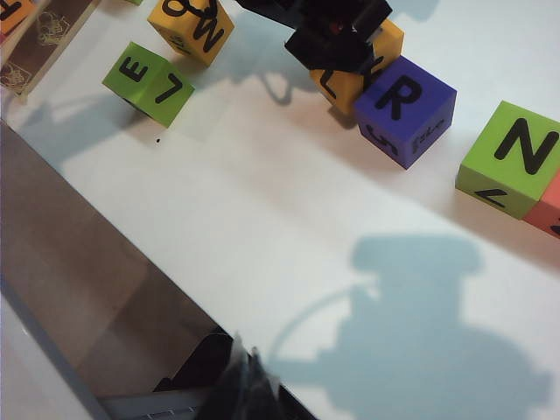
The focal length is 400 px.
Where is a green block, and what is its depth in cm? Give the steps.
Position in the image: (508, 170)
Edges: (491, 204), (537, 114)
Size in the image = √((537 − 491)² + (204 − 114)²) = 101 px
Real size ≈ 6.5 cm
Distance from the camera = focal length × real size ÷ size in the image = 400 × 6.5 ÷ 101 = 25.7 cm
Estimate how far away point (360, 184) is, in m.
0.328
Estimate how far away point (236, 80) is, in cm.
39.4
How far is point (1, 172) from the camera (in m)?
1.756
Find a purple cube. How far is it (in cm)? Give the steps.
Position in the image: (405, 109)
Edges: (374, 144), (436, 77)
Size in the image = √((436 − 374)² + (144 − 77)²) = 91 px
Real size ≈ 6.6 cm
Distance from the camera = focal length × real size ÷ size in the image = 400 × 6.6 ÷ 91 = 29.0 cm
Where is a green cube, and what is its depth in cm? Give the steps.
Position in the image: (143, 78)
Edges: (134, 105), (166, 60)
Size in the image = √((166 − 134)² + (105 − 60)²) = 55 px
Real size ≈ 5.0 cm
Distance from the camera = focal length × real size ÷ size in the image = 400 × 5.0 ÷ 55 = 36.4 cm
